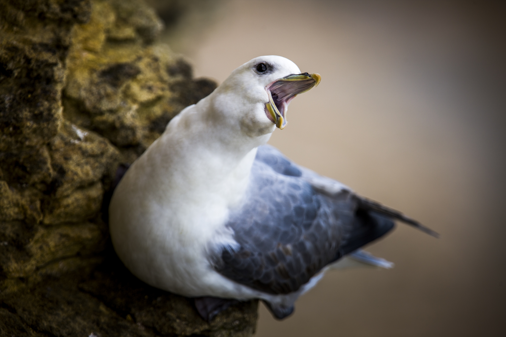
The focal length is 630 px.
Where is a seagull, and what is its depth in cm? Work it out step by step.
Location: (240, 202)
Endpoints: (116, 189), (435, 235)
Span in pixels = sqrt((435 - 116)^2 + (235 - 189)^2) = 322 px
Actual span: about 31.0 cm
Depth = focal length * actual span / span in pixels = 630 * 31.0 / 322 = 60.7 cm
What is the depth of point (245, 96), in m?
0.533
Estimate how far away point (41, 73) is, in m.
0.566
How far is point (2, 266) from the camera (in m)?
0.575
